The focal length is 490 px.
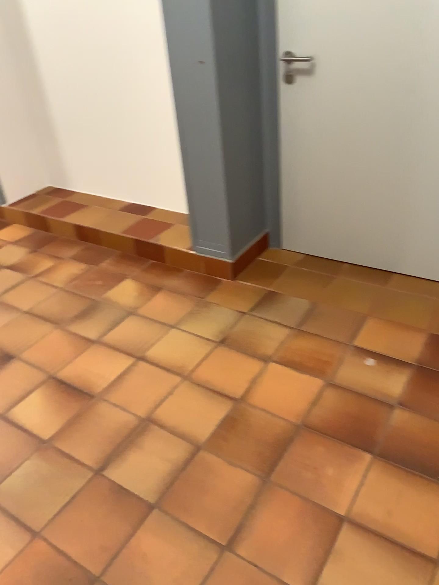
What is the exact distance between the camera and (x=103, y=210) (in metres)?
3.18

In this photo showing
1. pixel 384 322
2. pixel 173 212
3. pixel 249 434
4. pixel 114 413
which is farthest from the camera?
pixel 173 212

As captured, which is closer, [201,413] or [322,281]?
[201,413]

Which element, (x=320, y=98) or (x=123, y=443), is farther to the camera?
(x=320, y=98)

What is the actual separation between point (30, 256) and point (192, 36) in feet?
5.45

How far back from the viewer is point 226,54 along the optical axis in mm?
2125

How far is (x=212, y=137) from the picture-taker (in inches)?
85.7

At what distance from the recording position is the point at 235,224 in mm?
2527

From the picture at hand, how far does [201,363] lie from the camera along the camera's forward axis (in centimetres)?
202

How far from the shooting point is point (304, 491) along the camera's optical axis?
1.48 m

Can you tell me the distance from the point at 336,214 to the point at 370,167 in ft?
1.02

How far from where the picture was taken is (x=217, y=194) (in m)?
2.32

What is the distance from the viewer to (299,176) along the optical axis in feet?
8.16

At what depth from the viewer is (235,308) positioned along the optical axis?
233 cm

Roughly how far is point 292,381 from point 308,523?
0.58 m

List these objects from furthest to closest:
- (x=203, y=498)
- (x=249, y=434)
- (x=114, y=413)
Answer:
(x=114, y=413), (x=249, y=434), (x=203, y=498)

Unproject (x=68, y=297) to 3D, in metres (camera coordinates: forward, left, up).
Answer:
(2.54, 0.78, -0.06)

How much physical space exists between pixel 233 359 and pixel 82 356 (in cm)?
66

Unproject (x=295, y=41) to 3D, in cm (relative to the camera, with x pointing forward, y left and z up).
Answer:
(216, -34, 109)

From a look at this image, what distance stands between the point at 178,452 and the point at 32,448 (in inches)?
20.6

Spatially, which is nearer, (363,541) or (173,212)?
(363,541)

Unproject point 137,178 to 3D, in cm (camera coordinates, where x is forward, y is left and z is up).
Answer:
(311, 52, 69)

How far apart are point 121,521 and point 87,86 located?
98.0 inches
